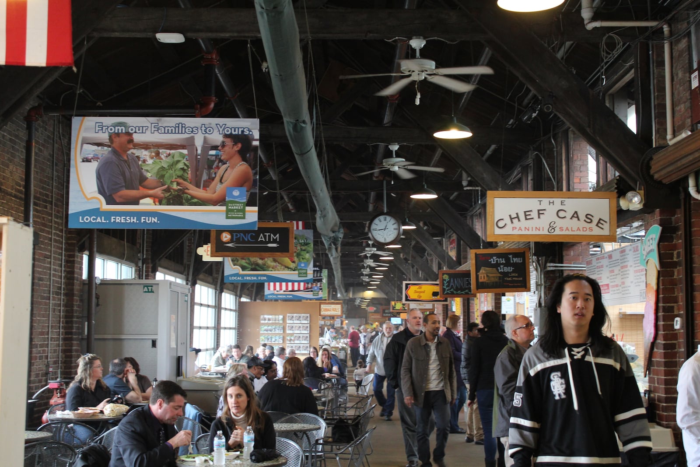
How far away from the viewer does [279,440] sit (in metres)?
6.24

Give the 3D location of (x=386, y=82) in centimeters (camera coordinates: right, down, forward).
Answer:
(59, -243, 1220)

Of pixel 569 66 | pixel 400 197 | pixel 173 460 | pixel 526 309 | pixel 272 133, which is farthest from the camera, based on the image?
pixel 400 197

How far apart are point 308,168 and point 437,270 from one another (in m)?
16.4

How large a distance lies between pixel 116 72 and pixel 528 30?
660 cm

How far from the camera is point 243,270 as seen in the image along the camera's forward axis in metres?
17.7

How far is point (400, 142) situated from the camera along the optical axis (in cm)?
1240

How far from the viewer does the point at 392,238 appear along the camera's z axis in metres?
15.9

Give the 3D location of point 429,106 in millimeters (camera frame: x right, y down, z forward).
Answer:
(1316, -2099, 12547)

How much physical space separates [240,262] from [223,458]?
41.2ft

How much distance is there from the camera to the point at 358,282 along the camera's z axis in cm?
5650

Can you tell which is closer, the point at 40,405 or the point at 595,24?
the point at 595,24

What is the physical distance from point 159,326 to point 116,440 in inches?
303

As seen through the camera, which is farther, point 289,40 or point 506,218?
point 506,218

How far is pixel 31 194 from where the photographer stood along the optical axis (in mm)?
10078

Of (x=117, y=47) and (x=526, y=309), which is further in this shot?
(x=526, y=309)

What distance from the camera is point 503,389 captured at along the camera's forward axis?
20.6 feet

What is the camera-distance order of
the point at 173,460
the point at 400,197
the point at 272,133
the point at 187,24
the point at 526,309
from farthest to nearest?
the point at 400,197 > the point at 526,309 > the point at 272,133 > the point at 187,24 > the point at 173,460

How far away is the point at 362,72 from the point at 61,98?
4826 millimetres

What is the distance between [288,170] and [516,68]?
11655 millimetres

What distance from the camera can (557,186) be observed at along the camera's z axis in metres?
11.7

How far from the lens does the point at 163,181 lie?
353 inches

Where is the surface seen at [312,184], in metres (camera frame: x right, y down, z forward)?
(-0.59, -0.77, 11.91)
